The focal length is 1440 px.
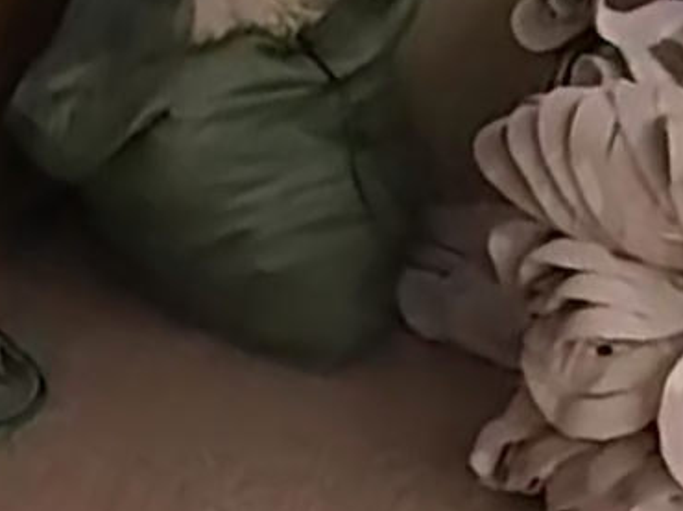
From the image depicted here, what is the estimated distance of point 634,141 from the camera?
53.23 inches

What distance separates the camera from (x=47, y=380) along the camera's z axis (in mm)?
1736

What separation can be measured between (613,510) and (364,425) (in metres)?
0.423

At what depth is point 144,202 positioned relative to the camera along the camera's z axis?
1.731m

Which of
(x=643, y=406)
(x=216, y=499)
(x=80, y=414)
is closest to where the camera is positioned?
(x=643, y=406)

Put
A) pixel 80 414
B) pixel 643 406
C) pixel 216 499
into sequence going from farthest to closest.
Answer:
1. pixel 80 414
2. pixel 216 499
3. pixel 643 406

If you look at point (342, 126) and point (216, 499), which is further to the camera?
point (342, 126)

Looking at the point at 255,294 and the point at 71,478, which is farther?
the point at 255,294

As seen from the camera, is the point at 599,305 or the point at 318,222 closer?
the point at 599,305

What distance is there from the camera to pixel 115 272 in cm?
198.8

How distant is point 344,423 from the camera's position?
1698 mm

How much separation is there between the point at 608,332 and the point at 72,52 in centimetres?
75.2

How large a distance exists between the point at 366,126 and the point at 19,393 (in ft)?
1.879

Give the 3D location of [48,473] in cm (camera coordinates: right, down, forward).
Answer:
(-32.0, 23.8, 154.8)

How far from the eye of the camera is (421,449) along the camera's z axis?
164.7 centimetres

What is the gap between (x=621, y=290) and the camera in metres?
1.348

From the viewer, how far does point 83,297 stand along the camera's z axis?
1.949 m

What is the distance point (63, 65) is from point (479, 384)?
0.630 m

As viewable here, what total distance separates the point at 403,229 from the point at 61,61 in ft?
1.800

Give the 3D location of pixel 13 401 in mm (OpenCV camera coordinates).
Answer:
(-389, 173, 1680)

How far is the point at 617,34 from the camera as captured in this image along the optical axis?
165.0cm

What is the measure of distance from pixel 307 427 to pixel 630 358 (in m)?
0.461

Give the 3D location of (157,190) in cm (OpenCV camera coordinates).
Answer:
(-22.0, -7.7, 171.5)
